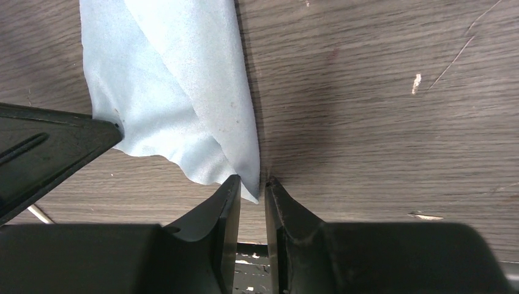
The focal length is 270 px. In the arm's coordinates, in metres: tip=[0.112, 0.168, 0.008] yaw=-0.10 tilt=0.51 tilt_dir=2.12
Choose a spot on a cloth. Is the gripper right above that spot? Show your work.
Cloth: at (164, 64)
Spot straight below the gripper: (251, 181)
Offset right in the picture ≈ -0.047 m
Offset up in the picture ≈ 0.062 m
Picture right, in the arm's axes = (cos(yaw), sin(yaw)) = (cos(-0.10), sin(-0.10)) = (0.995, -0.100)
Picture up, in the arm's axes = (-sin(yaw), cos(yaw)) = (0.100, 0.995)
Move = offset right · picture right + offset up · picture up = -0.047 · (0.995, -0.100) + 0.062 · (0.100, 0.995) = (-0.041, 0.066) m
Target = tip + move = (0.112, 0.168) + (-0.041, 0.066) = (0.071, 0.234) m
Distance to move = √((-0.041)² + 0.066²) = 0.078 m
Lined up (within 0.02 m)? 0.078 ≥ 0.02, so no
